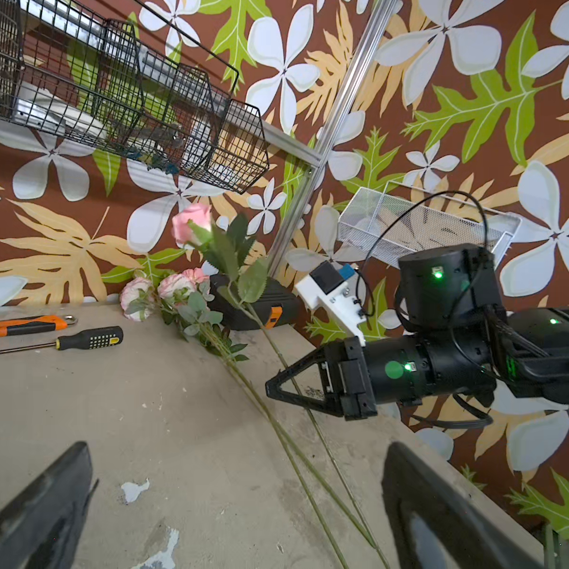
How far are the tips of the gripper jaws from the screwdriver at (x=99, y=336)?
44.0 centimeters
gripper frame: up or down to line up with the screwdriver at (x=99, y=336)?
down
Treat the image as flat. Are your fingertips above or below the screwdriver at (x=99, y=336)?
below
